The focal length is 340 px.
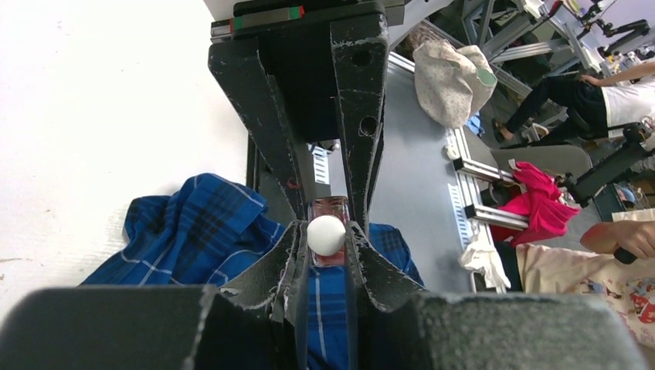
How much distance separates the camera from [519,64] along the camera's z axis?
10.607ft

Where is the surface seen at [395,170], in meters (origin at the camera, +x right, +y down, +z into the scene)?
(0.133, -0.037, 0.709)

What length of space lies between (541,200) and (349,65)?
3.090ft

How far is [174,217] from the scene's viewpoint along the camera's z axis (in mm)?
373

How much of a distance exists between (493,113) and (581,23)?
101.6cm

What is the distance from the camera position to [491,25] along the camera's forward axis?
284.9 cm

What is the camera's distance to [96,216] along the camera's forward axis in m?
0.37

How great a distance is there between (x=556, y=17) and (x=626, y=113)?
1.00 meters

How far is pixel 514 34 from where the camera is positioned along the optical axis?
2.60m

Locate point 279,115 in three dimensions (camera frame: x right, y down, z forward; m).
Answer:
(-0.023, -0.033, 0.150)

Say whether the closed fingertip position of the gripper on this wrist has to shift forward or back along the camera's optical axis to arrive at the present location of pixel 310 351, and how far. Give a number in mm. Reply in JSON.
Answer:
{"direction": "forward", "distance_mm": 193}

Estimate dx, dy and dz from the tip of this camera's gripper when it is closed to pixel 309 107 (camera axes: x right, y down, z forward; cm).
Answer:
(-1.0, -6.0, 2.4)

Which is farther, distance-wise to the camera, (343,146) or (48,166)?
(48,166)

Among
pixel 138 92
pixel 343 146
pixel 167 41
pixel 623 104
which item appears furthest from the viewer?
pixel 623 104

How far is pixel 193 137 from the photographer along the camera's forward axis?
1.561 ft

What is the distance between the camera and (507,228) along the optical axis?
34.64 inches

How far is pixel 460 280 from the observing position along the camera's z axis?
691 millimetres

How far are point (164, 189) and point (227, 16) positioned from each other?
13.50 inches

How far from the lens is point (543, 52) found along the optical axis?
9.747 feet

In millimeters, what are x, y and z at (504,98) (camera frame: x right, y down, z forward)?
(1854, -966, 3569)

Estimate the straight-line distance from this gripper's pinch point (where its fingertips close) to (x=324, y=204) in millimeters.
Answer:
29

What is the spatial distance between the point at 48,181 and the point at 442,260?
64.4cm

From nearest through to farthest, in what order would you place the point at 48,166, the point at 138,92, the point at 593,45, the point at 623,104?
the point at 48,166 < the point at 138,92 < the point at 623,104 < the point at 593,45

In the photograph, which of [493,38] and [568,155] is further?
[493,38]

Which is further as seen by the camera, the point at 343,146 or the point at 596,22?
the point at 596,22

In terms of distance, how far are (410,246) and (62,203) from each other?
536 millimetres

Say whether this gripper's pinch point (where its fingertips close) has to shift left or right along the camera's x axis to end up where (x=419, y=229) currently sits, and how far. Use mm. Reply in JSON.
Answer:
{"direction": "right", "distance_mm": 178}
